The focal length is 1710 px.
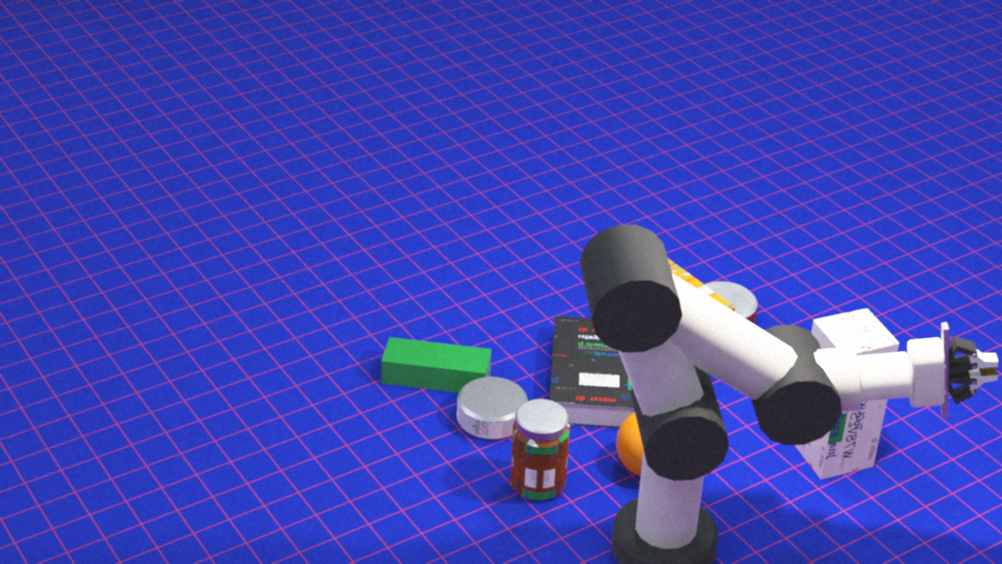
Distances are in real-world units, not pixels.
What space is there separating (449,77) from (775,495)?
106.0 cm

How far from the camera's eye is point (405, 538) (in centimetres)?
191.2

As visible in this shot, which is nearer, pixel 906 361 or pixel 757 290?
pixel 906 361

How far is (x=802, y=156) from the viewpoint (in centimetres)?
261.4

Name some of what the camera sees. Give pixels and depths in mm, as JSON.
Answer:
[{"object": "jar", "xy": [539, 450], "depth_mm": 1917}, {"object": "block", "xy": [433, 364], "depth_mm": 2111}]

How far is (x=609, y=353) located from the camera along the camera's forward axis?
2.14 metres

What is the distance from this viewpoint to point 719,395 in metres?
2.14

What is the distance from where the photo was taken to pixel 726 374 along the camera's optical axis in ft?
5.73

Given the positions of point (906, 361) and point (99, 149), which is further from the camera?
point (99, 149)

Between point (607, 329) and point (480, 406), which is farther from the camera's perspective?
point (480, 406)

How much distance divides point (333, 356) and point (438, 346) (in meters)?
0.14

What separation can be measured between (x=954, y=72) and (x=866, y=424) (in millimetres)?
1060

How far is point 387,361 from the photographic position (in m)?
2.11

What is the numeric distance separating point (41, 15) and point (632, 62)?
1010 mm

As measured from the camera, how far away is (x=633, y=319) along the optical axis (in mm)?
1656

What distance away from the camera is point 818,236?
95.83 inches

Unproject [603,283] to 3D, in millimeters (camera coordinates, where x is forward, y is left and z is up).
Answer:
(1649, -99, -2)

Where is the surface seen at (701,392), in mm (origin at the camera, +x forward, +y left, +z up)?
(1766, -207, -115)
